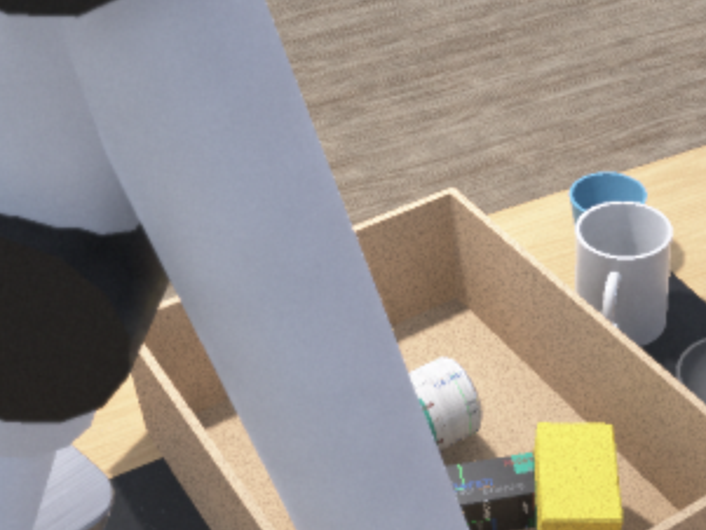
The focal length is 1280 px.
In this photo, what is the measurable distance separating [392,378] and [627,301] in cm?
67.1

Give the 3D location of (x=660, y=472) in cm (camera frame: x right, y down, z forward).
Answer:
(23.2, 15.9, 95.5)

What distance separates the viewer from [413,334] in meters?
1.14

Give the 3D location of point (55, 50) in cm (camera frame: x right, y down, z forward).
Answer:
(-7.7, -5.7, 35.3)

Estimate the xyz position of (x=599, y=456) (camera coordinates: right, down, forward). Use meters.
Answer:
(0.175, 0.137, 0.905)

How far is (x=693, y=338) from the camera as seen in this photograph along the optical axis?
1.10 metres

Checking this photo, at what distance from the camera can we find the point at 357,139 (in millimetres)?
2775

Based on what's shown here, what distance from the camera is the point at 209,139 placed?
0.36 m

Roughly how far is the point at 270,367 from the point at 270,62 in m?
0.10

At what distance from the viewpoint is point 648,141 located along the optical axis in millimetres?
2671

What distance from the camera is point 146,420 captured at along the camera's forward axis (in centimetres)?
106.6

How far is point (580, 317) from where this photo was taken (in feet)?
3.21

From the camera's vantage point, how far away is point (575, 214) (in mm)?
1156

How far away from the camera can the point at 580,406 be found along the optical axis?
1.03 metres
